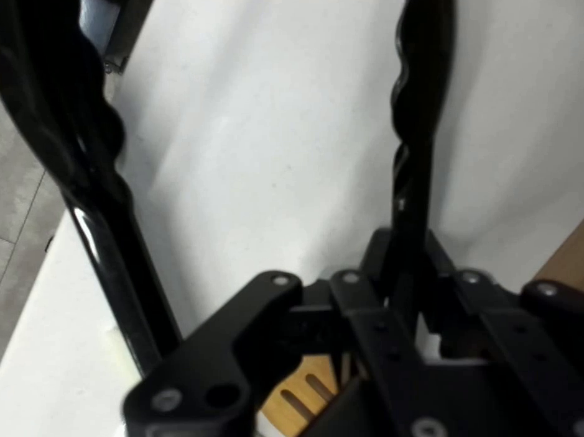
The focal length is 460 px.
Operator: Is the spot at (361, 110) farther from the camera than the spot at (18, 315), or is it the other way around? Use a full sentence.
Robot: Of the pair the spot at (361, 110) and the spot at (18, 315), the one farther out is the spot at (18, 315).
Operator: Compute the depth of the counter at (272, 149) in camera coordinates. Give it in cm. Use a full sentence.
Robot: Looking through the camera, the counter at (272, 149) is about 15.1 cm away.
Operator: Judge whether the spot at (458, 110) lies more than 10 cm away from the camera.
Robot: yes
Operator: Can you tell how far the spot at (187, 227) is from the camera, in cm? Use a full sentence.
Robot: Looking through the camera, the spot at (187, 227) is about 15.8 cm away.
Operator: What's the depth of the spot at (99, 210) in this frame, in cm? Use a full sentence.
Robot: The distance between the lens and the spot at (99, 210) is 13.4 cm.
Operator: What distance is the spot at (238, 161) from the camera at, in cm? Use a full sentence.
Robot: From where the picture was taken, the spot at (238, 161) is about 15.2 cm away.
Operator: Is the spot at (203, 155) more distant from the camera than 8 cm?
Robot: yes
